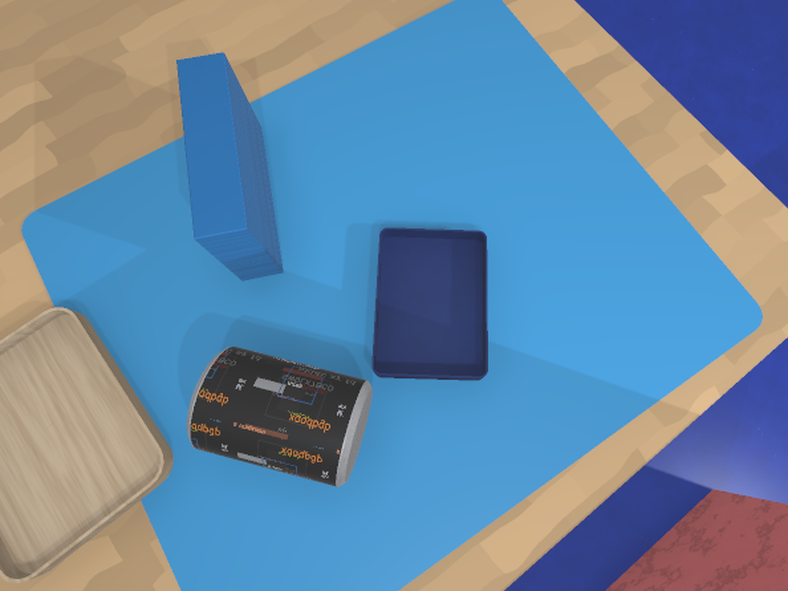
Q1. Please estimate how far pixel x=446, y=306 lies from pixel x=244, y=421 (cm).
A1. 18 cm

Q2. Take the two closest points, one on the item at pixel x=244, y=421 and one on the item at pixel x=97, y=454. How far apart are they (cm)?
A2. 4 cm

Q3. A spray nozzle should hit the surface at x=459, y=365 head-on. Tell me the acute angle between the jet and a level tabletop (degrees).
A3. 90 degrees

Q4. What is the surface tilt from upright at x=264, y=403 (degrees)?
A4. 83 degrees

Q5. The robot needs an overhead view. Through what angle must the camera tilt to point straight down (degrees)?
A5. 15 degrees

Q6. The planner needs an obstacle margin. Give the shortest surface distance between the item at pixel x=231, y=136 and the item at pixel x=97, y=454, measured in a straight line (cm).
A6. 12 cm

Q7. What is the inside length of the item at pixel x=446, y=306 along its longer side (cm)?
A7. 12 cm

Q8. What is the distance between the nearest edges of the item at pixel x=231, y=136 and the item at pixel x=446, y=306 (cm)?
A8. 8 cm

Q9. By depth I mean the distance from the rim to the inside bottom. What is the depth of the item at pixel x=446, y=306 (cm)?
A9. 2 cm

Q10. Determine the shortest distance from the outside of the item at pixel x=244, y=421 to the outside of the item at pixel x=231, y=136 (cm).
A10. 6 cm

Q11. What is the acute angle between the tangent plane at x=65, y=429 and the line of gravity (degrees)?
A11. 90 degrees

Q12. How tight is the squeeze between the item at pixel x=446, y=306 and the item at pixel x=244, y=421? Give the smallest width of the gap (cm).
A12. 1 cm

